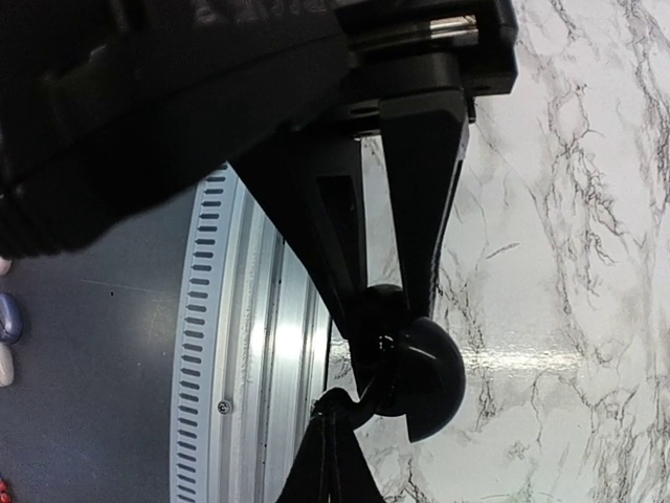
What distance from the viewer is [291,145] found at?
0.318 feet

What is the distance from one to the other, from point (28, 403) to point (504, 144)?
1.825ft

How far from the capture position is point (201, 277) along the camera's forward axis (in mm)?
282

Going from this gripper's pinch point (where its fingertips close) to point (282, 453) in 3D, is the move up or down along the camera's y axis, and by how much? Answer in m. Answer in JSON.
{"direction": "down", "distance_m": 0.102}

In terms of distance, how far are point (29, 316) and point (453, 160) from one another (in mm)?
448

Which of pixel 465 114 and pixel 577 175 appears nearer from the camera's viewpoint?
pixel 465 114

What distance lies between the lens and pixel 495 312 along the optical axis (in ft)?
0.77

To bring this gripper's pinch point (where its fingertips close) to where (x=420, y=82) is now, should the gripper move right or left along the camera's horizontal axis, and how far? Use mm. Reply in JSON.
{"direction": "right", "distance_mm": 21}

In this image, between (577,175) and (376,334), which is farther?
(577,175)

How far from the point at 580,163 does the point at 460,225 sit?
0.13 metres

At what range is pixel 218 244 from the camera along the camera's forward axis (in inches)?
11.22

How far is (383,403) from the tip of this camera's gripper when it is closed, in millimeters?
20

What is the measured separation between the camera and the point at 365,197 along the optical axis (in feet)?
0.88

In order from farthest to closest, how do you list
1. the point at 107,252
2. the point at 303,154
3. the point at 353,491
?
the point at 107,252
the point at 303,154
the point at 353,491

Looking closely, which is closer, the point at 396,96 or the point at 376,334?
the point at 396,96

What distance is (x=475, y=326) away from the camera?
0.773 ft

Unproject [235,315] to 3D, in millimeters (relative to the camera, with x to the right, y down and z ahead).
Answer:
(-70, 51, 270)

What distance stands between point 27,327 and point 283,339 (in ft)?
1.04

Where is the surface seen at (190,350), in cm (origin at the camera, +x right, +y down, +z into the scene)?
(-11.0, 8.2, 27.1)

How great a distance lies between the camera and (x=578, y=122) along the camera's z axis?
0.25 meters

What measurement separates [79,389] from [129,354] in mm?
84

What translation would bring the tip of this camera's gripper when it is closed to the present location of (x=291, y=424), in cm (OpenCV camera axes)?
(-2.7, 7.8, 15.2)

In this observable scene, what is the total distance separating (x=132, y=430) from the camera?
0.872 ft

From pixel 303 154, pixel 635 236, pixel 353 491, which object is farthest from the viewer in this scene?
pixel 635 236

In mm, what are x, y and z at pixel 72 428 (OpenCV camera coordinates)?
(-261, 184, 277)

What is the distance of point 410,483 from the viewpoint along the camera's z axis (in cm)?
21.9

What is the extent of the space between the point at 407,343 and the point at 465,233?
0.17m
